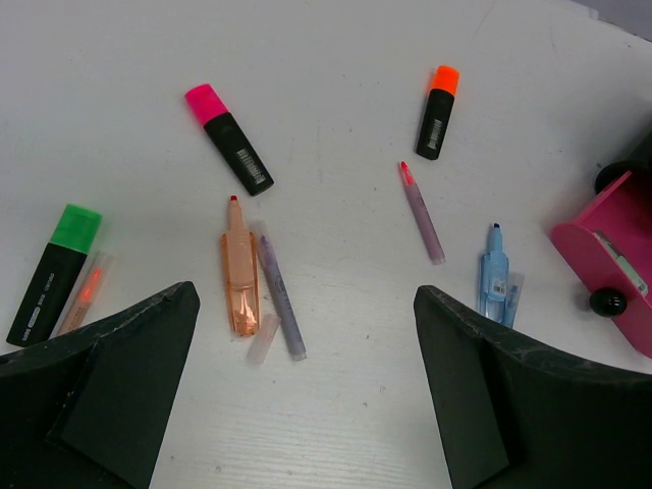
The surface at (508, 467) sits 3 inches from the camera.
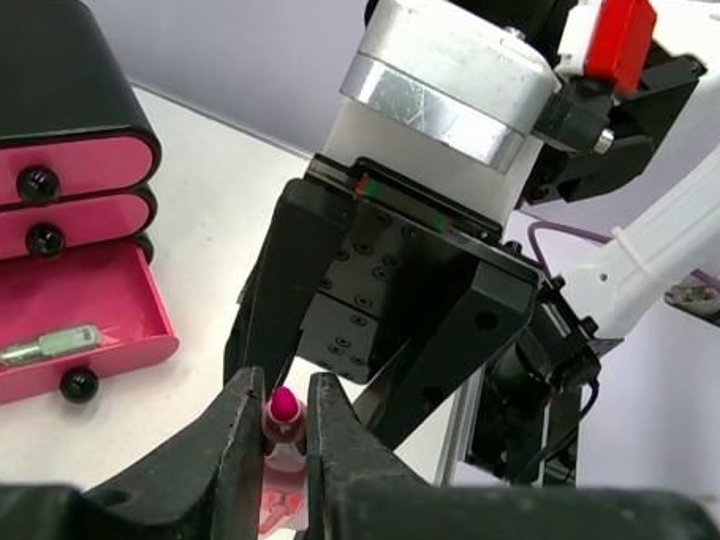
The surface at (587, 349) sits 21 inches from the camera.
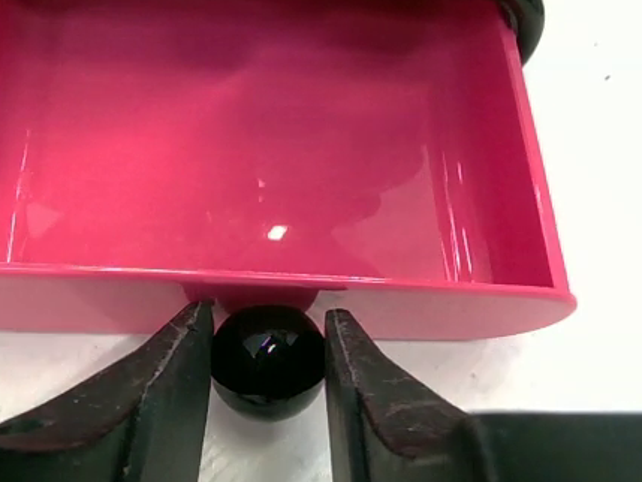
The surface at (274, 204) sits 8 inches from the camera.
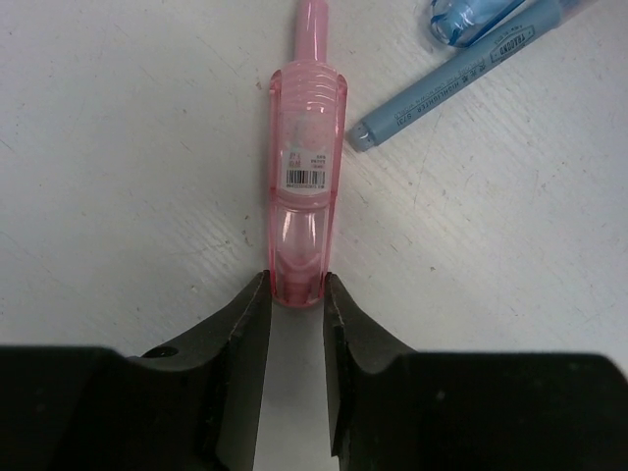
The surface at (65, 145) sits 5 inches from the camera.
